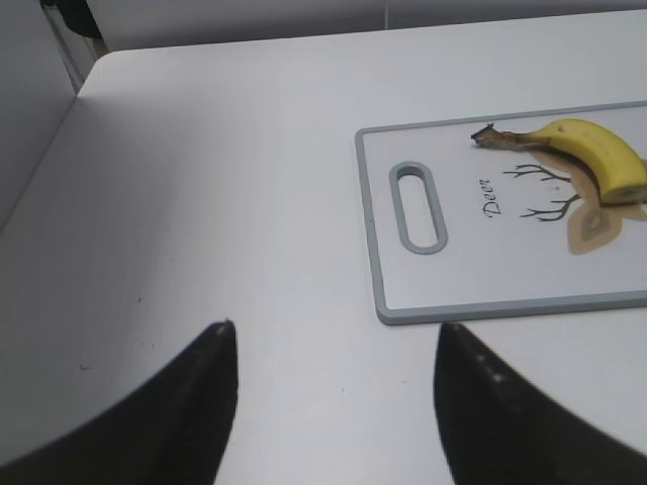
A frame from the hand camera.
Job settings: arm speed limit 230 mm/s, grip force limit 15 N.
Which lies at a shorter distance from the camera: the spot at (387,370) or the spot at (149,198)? Closer: the spot at (387,370)
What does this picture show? A banana lies on a white cutting board with a grey rim and a deer drawing, on a white surface, with two dark gripper fingers at the bottom edge.
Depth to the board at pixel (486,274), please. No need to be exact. About 15 in from the camera.
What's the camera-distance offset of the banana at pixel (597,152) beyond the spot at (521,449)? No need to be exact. By about 14 in.
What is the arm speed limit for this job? The arm speed limit is 230 mm/s.
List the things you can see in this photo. A banana, a cutting board, a white table surface and two dark gripper fingers.
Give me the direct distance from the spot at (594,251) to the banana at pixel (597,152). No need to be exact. Looks like 4 in.
